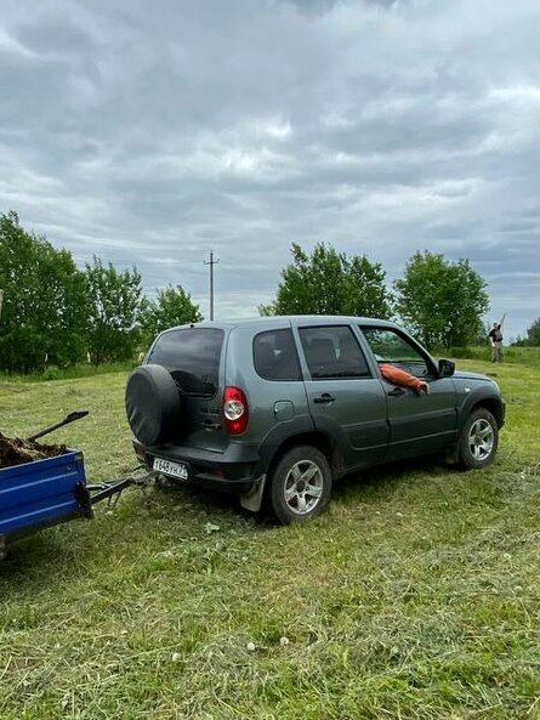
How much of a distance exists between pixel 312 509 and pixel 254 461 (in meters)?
0.82

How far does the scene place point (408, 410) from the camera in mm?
5900

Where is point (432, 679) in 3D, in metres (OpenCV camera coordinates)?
(0.74, 1.49, 2.91)

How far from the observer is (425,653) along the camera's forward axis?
3.13m

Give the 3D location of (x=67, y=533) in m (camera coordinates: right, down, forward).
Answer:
(-1.68, 1.43, 4.73)

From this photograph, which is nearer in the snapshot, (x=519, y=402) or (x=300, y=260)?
(x=519, y=402)

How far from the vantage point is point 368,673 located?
2.96m

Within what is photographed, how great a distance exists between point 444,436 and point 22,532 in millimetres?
4311

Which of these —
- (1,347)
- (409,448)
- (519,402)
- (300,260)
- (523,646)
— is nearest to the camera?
(523,646)

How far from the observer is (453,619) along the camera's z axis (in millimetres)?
3477

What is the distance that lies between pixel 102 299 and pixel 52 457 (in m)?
32.2

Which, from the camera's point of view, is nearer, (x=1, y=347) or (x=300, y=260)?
(x=1, y=347)

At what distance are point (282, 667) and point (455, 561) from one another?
1.80m

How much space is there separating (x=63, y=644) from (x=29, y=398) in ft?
39.1

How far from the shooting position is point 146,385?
15.8 feet

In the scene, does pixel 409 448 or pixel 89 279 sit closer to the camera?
pixel 409 448

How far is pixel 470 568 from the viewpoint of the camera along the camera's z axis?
4.20 meters

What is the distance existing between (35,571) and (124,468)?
2.58 metres

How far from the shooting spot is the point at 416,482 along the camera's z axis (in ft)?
20.5

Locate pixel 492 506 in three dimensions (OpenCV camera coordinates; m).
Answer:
(1.89, 1.29, 5.55)

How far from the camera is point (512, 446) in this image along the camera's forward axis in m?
8.16

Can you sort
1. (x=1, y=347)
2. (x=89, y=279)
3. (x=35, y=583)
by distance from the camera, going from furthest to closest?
1. (x=89, y=279)
2. (x=1, y=347)
3. (x=35, y=583)

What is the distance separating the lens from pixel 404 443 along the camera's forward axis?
5920 millimetres
